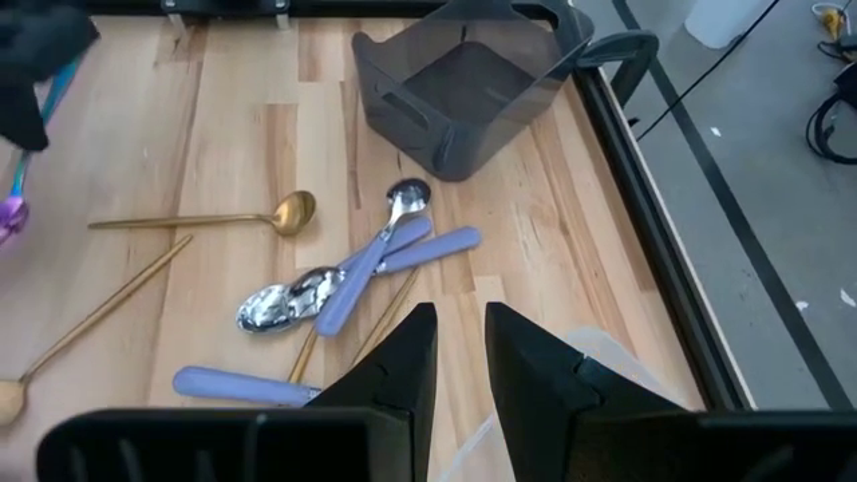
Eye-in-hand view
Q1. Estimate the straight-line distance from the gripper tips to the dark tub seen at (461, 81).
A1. Something like 39.4 centimeters.

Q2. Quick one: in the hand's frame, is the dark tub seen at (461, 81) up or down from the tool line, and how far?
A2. Go 5.5 centimeters up.

